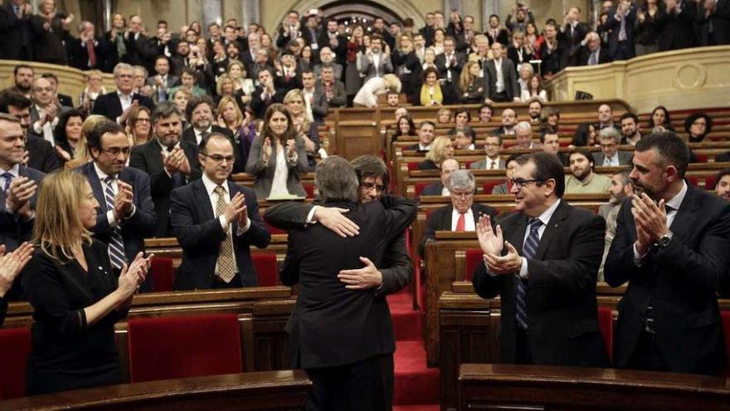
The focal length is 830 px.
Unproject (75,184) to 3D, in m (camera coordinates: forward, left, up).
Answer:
(2.52, 0.87, 0.06)

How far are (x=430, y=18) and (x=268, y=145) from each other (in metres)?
8.11

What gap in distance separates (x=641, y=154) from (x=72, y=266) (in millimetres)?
1724

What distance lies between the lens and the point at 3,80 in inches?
378

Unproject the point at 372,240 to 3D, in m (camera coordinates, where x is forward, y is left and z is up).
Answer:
(2.62, -0.02, -0.11)

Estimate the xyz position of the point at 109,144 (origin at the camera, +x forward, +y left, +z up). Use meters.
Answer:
(3.43, 1.05, 0.25)

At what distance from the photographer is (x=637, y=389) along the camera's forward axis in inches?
81.1

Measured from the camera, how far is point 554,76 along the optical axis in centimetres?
1255

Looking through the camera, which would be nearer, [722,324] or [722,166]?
[722,324]

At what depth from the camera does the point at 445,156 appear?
7000mm

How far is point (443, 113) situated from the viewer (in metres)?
9.36

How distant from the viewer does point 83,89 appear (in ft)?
35.6

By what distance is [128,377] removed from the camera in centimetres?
296

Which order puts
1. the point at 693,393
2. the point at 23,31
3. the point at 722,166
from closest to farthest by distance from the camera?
the point at 693,393 < the point at 722,166 < the point at 23,31

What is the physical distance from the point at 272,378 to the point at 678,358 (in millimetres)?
1178

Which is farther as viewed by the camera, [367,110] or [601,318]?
[367,110]

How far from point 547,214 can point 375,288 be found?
1.99 ft

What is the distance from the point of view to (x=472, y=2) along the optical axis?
16.9 meters

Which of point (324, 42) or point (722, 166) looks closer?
point (722, 166)

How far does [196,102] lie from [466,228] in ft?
6.48

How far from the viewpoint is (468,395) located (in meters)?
2.18

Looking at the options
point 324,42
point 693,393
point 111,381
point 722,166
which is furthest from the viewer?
point 324,42

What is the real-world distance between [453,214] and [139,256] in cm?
271
